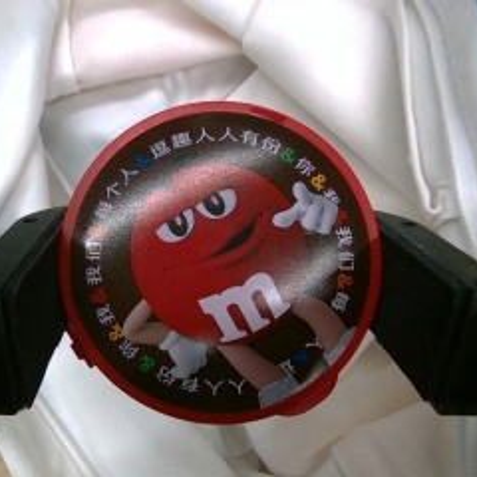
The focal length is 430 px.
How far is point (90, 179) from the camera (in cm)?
9.0
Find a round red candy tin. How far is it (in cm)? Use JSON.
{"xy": [219, 243], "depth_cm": 8.7}
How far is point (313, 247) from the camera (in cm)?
8.8
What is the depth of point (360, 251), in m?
0.089
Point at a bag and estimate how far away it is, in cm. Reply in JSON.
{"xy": [402, 74], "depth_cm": 17.2}
